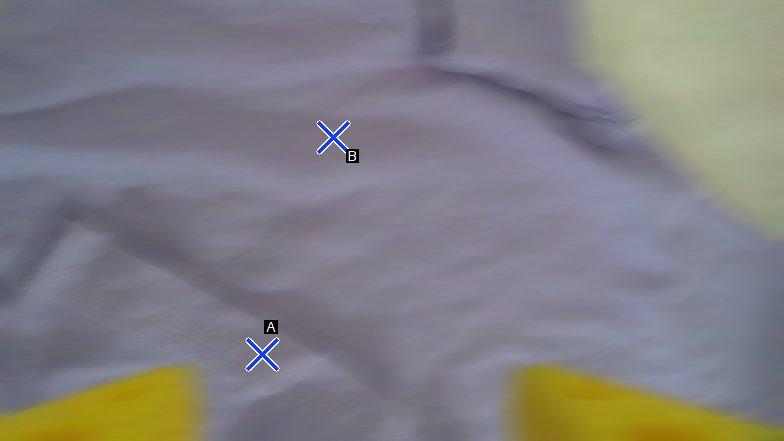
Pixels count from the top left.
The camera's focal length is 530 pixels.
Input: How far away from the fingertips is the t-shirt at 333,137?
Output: 11 cm
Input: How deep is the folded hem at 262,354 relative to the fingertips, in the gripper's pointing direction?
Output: 7 cm
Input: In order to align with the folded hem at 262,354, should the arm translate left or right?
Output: left
